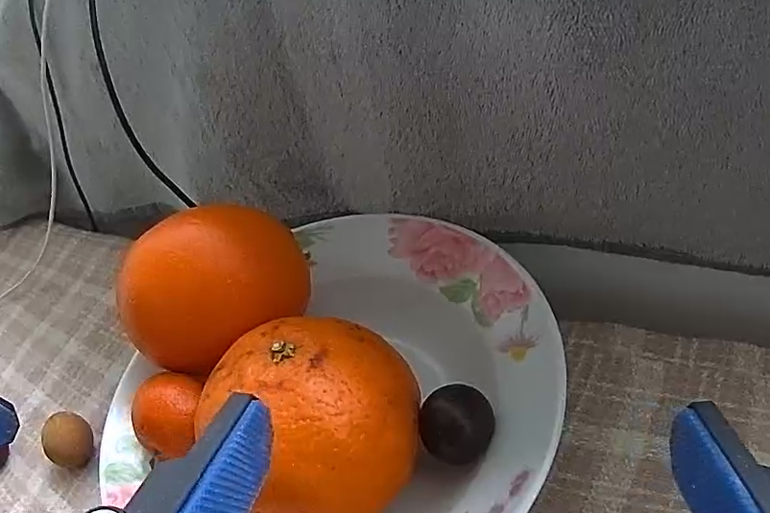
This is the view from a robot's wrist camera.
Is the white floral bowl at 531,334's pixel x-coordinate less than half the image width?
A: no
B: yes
A
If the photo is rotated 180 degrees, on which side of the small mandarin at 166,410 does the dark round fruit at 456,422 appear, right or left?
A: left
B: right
A
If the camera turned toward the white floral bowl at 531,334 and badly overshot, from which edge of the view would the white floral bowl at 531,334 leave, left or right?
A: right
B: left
B
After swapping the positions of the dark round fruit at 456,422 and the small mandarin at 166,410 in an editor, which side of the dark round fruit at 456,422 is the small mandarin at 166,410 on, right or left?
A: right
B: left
A
